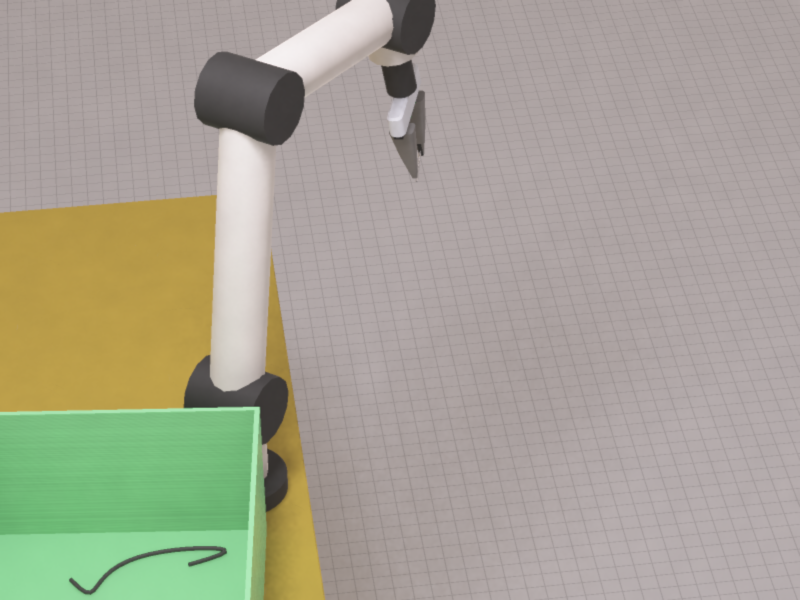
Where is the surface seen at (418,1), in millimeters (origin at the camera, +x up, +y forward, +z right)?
(433, 3874, 27)

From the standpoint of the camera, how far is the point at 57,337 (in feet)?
13.83

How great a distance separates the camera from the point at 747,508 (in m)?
5.03

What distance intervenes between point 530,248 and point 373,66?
844 mm

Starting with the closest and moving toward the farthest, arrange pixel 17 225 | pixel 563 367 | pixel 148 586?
pixel 148 586
pixel 17 225
pixel 563 367

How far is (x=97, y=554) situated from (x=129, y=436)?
18.9 cm

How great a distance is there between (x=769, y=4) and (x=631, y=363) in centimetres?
152.2

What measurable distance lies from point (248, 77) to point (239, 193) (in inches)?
6.58

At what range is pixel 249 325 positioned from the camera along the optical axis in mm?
3710

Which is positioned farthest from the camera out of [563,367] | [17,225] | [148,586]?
[563,367]

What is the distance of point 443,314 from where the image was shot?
18.188 feet

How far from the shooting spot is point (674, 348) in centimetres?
543.6

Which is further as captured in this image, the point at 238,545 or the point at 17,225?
the point at 17,225

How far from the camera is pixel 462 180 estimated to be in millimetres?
5955

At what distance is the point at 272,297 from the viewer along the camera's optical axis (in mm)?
4294

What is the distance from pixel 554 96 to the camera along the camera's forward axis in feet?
20.47

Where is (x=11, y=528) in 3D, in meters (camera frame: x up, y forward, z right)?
(-0.326, 3.818, -0.555)

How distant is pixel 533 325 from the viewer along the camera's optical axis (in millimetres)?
5507

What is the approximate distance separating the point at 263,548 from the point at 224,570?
6.8cm

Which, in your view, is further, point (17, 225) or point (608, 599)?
point (608, 599)

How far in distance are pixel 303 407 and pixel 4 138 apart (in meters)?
1.24

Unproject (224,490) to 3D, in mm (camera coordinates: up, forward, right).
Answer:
(-269, 3782, -248)
